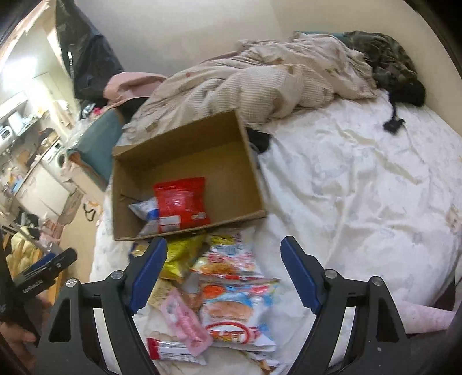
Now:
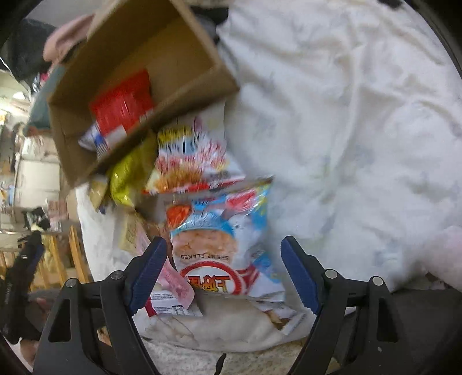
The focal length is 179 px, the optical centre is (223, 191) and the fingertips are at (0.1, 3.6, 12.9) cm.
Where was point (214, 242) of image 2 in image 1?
[237, 310]
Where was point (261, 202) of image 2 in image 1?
[271, 291]
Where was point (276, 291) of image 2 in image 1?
[270, 344]
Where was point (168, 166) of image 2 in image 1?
[215, 259]
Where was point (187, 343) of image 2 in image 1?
out of view
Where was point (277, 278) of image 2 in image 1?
[272, 338]
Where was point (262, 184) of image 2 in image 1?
[273, 282]
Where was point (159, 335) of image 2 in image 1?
out of view
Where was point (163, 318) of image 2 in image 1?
[163, 364]
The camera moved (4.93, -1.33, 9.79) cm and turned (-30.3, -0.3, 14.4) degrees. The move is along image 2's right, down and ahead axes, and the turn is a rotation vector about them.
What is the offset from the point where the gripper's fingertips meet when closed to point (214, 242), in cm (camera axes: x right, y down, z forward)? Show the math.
Match in image 1: (237, 310)
Lens distortion: too large to triangulate
Estimated depth ≈ 14.0 cm
Right of the camera = (x − centre x) × depth ÷ focal length = (214 − 223) × 14.0 ÷ 179 = -0.7 cm
Down from the camera = (y − centre y) × depth ÷ focal length = (242 − 191) × 14.0 ÷ 179 = 4.0 cm
Offset = (right, down, depth) − fingertips = (-0.7, 4.0, 14.0) − (0.1, 3.6, 12.9) = (-0.8, 0.4, 1.1) cm
Between the fingers? maybe
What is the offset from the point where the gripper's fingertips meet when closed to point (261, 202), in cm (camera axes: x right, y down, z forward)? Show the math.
Match in image 1: (271, 291)
Lens distortion: too large to triangulate
Estimated depth ≈ 14.6 cm
Right of the camera = (x − centre x) × depth ÷ focal length = (261 − 223) × 14.6 ÷ 179 = 3.1 cm
Down from the camera = (y − centre y) × depth ÷ focal length = (202 − 191) × 14.6 ÷ 179 = 0.9 cm
Offset = (right, down, depth) − fingertips = (3.1, 0.9, 14.6) − (0.1, 3.6, 12.9) = (3.0, -2.7, 1.7) cm
Between the fingers? no
